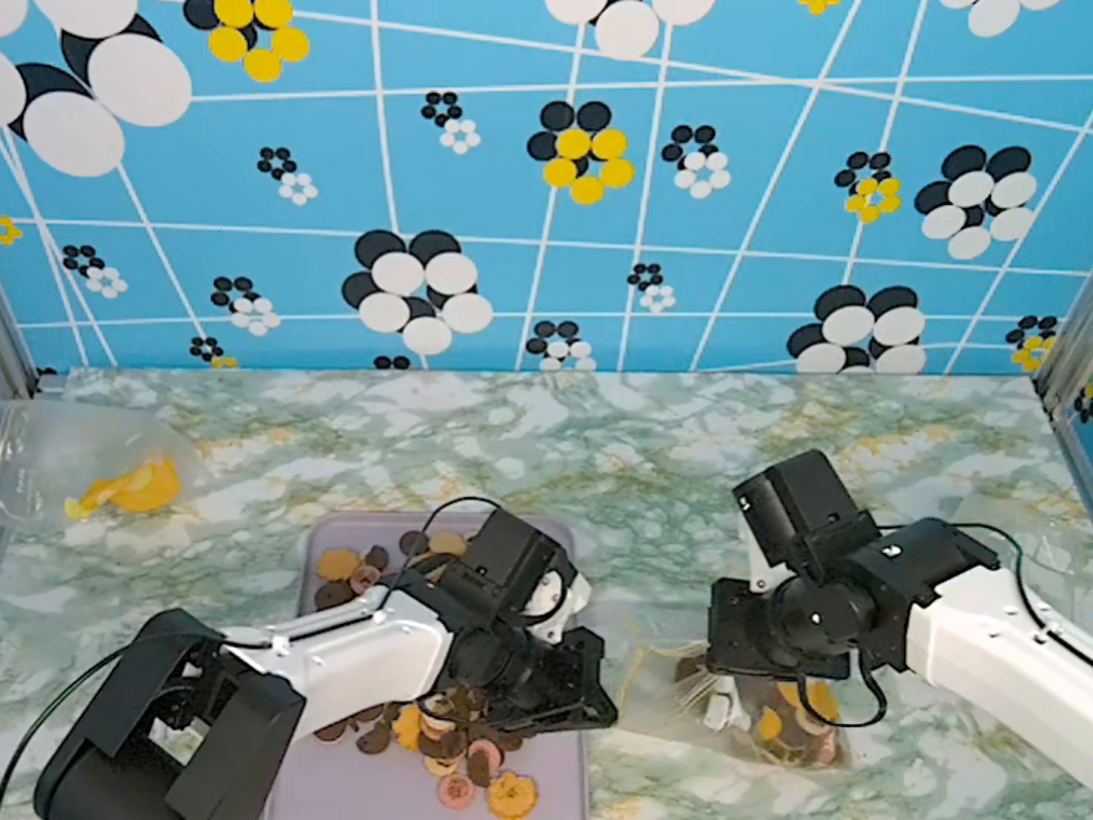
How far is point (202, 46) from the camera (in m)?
0.967
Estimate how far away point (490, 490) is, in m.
1.133
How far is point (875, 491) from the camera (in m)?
1.130
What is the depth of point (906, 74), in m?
0.985
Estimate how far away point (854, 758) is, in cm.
94.0
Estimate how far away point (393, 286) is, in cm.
117.6
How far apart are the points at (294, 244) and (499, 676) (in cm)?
54.4
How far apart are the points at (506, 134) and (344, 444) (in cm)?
36.5
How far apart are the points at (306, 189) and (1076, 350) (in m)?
0.851
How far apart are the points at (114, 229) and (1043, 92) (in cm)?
90.0
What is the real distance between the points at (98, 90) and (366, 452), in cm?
43.7
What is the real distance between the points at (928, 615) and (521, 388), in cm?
69.3
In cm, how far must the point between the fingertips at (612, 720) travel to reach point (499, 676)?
15.5
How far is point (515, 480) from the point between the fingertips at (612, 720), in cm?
31.9
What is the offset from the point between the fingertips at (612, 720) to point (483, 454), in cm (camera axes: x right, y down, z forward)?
-10.6, -22.9, 25.6
